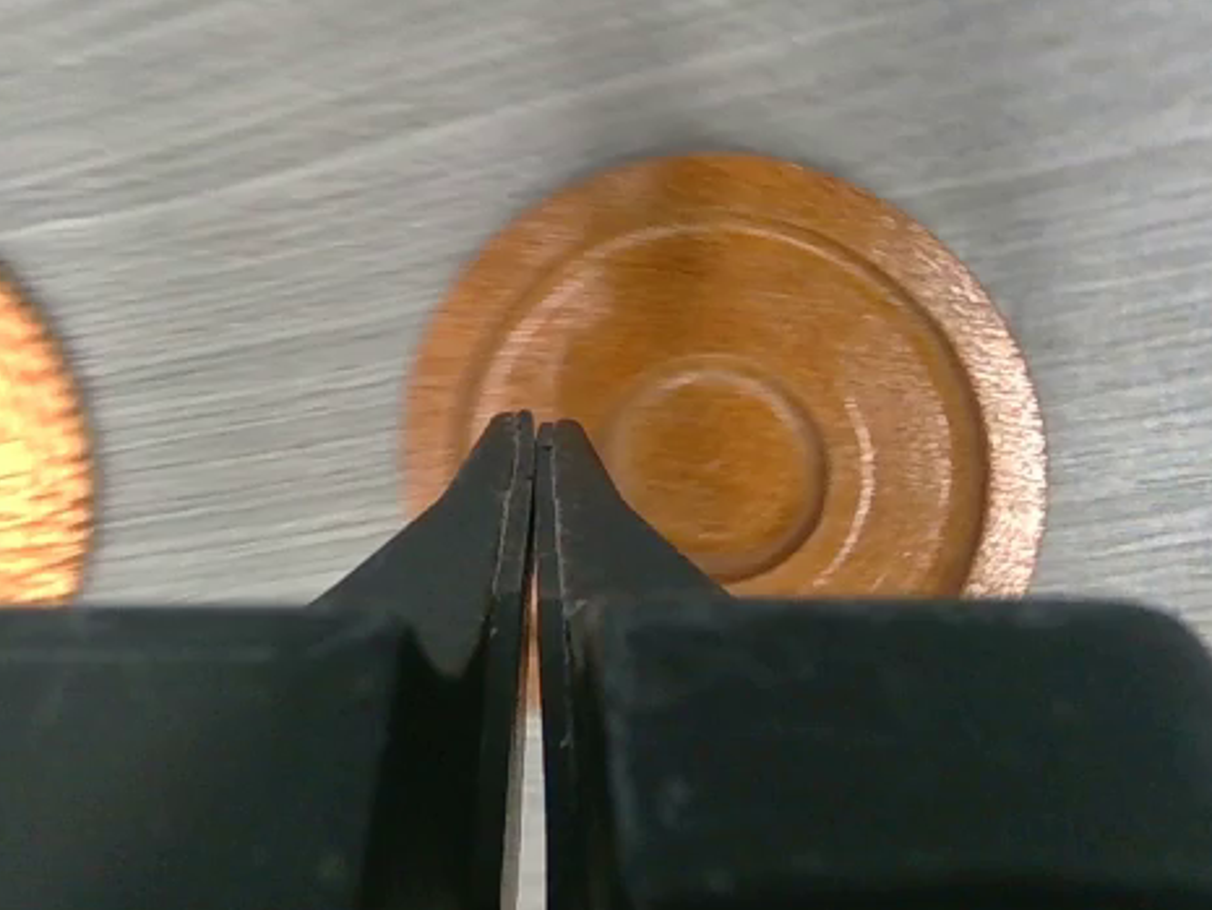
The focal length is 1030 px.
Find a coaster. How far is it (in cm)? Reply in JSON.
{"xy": [798, 387], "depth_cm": 17.3}
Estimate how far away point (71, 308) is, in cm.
21.1
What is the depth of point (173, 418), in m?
0.209
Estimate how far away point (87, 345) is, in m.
0.211
